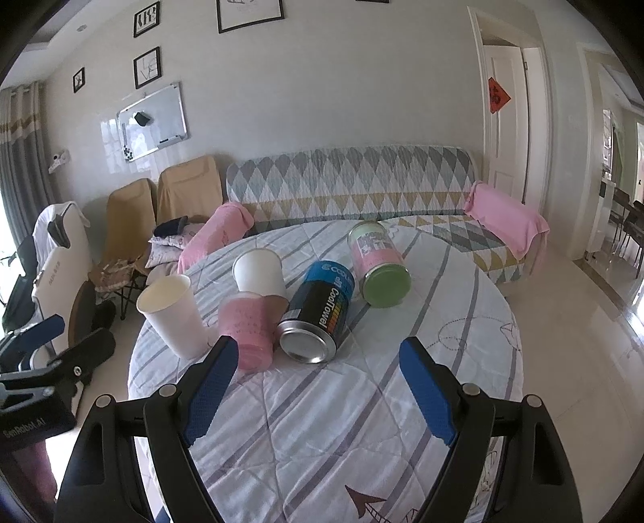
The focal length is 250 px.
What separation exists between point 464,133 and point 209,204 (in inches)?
71.79

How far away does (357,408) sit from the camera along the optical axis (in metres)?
0.199

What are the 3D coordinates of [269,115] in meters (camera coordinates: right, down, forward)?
(-0.296, -0.974, 1.263)

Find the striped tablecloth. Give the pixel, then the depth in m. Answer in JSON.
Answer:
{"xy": [322, 423], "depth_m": 0.191}

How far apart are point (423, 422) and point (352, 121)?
1566mm

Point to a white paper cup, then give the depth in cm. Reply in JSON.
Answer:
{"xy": [171, 316], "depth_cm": 22.5}

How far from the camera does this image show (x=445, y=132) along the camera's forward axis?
1.328 metres

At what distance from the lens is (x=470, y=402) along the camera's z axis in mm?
63

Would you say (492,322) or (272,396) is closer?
(272,396)

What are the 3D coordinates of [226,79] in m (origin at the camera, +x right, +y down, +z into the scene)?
(-0.567, -1.215, 1.097)

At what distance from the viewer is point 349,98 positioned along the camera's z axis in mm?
1221

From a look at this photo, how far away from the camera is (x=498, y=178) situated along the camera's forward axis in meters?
2.003

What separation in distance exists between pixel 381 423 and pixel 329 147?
152.6 centimetres

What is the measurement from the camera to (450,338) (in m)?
0.247

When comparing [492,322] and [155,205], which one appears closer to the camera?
[492,322]

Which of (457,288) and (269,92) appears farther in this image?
(269,92)

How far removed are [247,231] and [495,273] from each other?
134.0cm

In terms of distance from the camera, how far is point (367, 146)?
1360 millimetres

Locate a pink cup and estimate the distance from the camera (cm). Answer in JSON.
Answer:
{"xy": [248, 330], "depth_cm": 22.8}

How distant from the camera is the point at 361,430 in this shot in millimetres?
181
